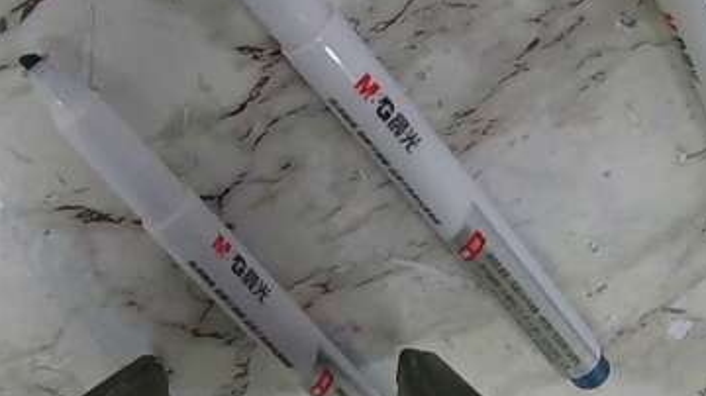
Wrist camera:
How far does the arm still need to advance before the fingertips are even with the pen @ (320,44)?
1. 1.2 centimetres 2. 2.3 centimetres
1.
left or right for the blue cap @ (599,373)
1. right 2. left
1.
